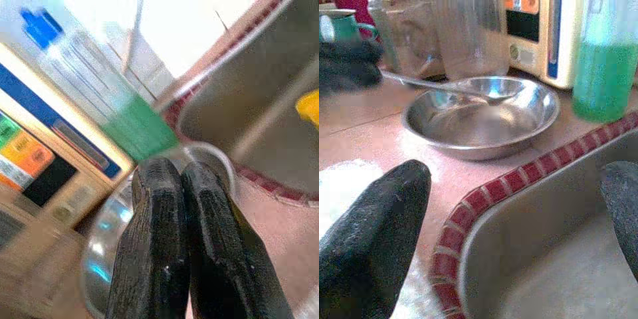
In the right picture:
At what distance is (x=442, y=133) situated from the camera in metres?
0.297

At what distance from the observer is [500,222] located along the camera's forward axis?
0.233 meters

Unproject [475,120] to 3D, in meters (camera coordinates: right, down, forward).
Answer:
(-0.004, -0.045, 0.308)

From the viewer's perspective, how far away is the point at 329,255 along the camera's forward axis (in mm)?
56

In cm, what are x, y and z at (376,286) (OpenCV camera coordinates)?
(-2.3, 2.9, 6.2)

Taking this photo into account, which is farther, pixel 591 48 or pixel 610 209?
pixel 591 48

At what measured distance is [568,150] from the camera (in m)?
0.260

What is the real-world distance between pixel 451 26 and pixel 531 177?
0.807ft

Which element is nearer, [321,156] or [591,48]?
[591,48]

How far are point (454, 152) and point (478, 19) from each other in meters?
0.200

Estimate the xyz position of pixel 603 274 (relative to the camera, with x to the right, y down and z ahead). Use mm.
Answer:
(148, 137, 303)

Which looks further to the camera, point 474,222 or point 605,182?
point 474,222

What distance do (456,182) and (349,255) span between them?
0.181 m

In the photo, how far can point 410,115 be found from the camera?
0.947 ft

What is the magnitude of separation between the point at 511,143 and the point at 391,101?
234mm

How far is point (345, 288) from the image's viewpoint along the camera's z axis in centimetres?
5.6

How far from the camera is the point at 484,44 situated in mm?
358

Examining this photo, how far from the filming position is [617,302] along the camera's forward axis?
0.279 m

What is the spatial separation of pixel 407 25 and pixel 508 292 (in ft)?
1.186

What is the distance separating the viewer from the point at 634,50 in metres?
0.240

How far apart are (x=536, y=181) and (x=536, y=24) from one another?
0.639ft

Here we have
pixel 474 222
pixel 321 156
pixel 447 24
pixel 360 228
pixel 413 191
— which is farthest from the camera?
pixel 447 24

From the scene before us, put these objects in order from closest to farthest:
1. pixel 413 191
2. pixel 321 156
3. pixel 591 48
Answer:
1. pixel 413 191
2. pixel 591 48
3. pixel 321 156
